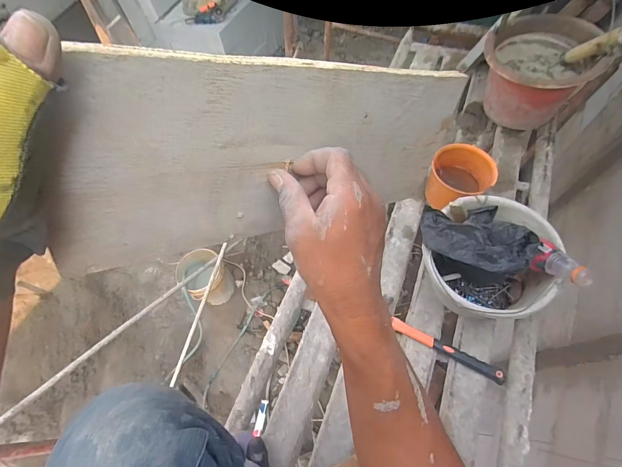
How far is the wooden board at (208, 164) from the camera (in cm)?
29.4
